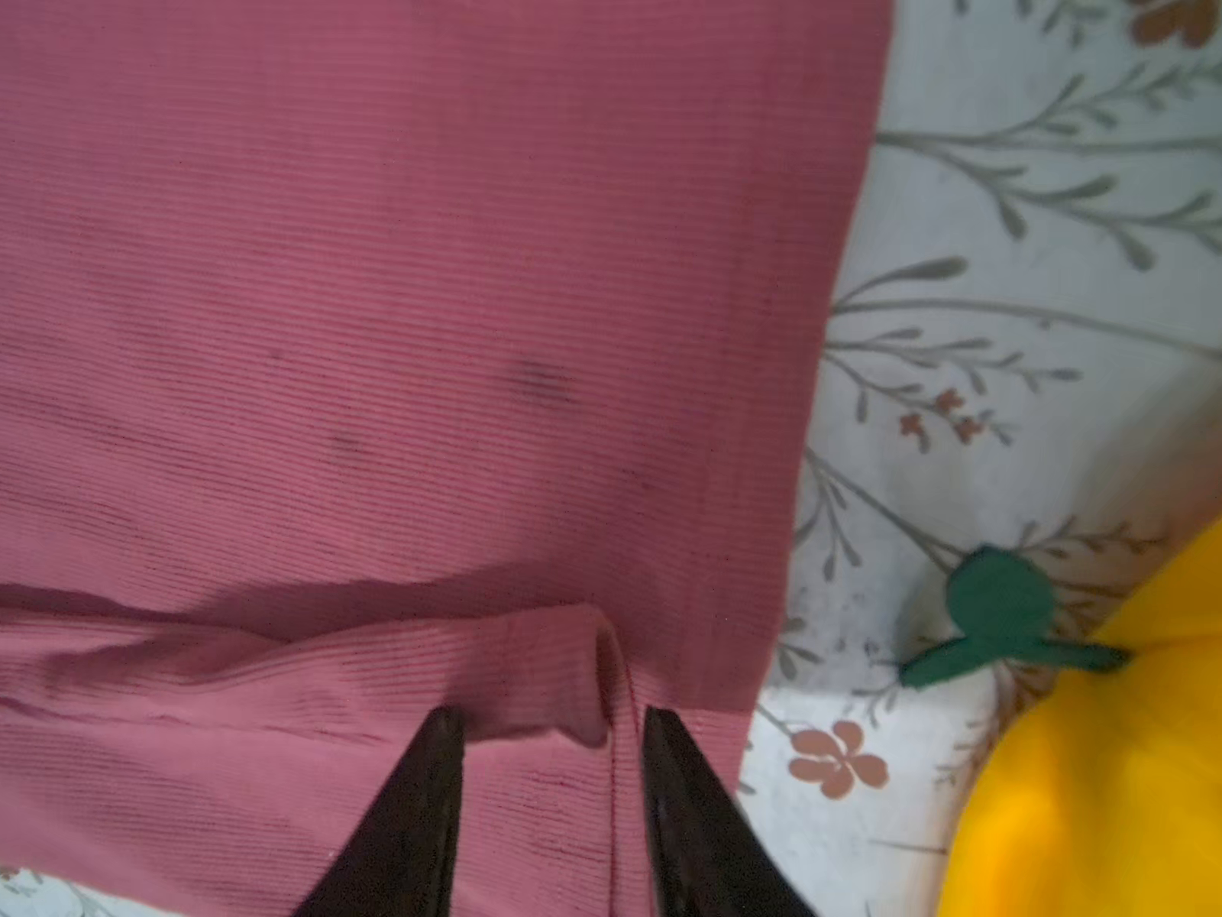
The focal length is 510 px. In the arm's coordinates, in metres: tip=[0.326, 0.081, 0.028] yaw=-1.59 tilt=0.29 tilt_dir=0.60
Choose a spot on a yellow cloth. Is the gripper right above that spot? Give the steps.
Yellow cloth: at (1131, 797)
Where the gripper would land: (561, 713)
Offset right in the image ~ 0.089 m
Offset up in the image ~ 0.007 m (measured parallel to the ground, though from here the point appears below the landing spot)
Image right, in the arm's axes = (cos(yaw), sin(yaw)) = (cos(-1.59), sin(-1.59)) = (-0.019, -1.000)
Image up, in the arm's axes = (-sin(yaw), cos(yaw)) = (1.000, -0.019)
Move = offset right * image right + offset up * image up = 0.089 * (-0.019, -1.000) + 0.007 * (1.000, -0.019) = (0.005, -0.089) m
Target = tip + move = (0.326, 0.081) + (0.005, -0.089) = (0.331, -0.008) m
Length of the move = sqrt(0.005**2 + (-0.089)**2) = 0.089 m
Lined up (within 0.02 m)? 0.089 >= 0.02, so no
